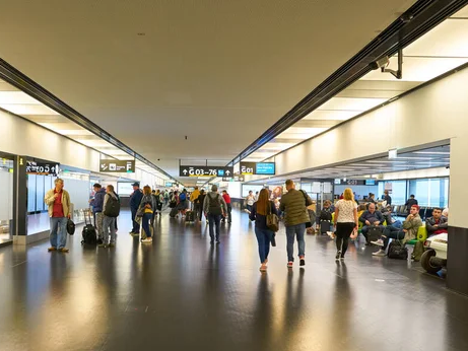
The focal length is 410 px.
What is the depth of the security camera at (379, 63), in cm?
600.6
